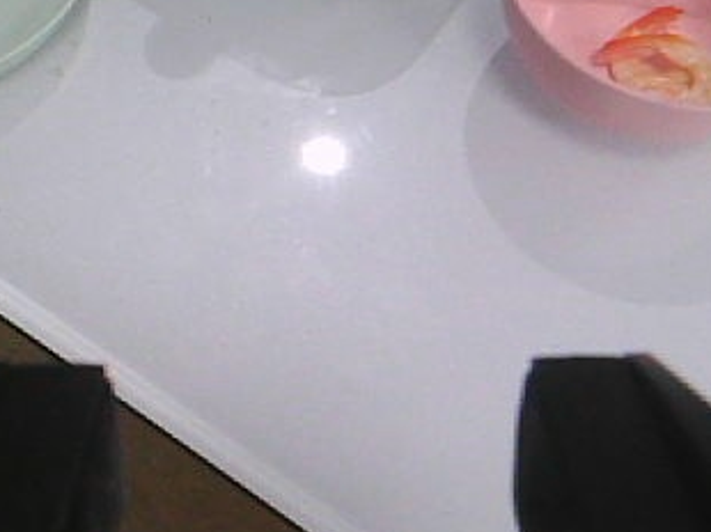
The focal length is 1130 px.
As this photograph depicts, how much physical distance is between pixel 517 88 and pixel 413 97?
46 millimetres

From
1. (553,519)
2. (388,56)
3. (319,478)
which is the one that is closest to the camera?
(553,519)

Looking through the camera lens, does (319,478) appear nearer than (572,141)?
Yes

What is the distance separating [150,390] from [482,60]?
0.668 feet

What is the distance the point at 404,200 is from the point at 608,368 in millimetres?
335

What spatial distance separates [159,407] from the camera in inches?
15.58

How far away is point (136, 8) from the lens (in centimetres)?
47.5

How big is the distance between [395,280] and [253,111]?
0.093 m

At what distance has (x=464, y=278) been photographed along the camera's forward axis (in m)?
0.435

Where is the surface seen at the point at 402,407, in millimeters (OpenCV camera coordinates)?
(16, 49, 407)

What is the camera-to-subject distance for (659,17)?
0.489m

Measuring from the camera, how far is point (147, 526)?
1.128 m

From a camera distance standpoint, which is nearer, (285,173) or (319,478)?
(319,478)

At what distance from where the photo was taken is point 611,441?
10.4 cm

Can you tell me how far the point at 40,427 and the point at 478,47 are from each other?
1.363ft

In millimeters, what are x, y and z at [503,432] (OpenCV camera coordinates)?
(51, 57, 408)

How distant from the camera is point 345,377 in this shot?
0.410 metres

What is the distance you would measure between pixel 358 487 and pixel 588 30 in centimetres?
22.2

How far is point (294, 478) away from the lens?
0.390 meters

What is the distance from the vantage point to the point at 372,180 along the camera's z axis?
1.480 ft

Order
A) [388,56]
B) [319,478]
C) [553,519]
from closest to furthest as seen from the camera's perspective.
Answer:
1. [553,519]
2. [319,478]
3. [388,56]

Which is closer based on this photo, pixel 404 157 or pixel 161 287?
pixel 161 287

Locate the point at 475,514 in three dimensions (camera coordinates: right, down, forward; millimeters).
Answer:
(40, 82, 392)
